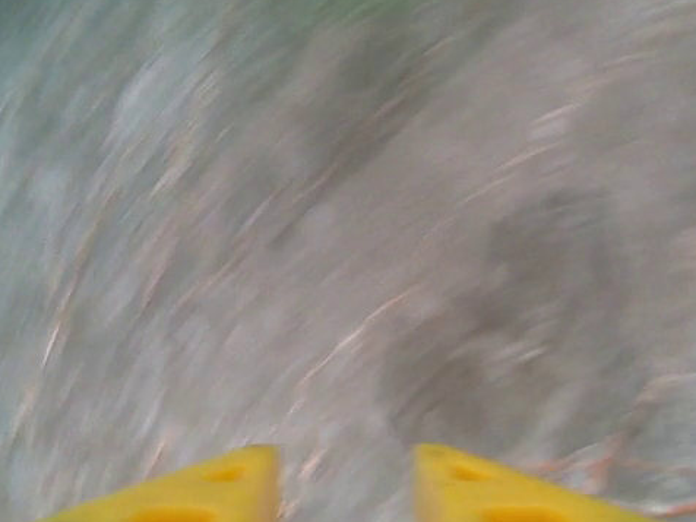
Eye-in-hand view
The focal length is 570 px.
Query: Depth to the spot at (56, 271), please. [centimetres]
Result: 17.1cm
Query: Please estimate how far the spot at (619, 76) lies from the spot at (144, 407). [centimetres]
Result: 14.7cm
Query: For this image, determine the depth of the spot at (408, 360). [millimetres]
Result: 137mm
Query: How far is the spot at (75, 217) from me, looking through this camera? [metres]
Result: 0.168m
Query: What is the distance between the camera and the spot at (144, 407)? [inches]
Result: 6.4in
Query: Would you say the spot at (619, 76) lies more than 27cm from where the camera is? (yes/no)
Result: No
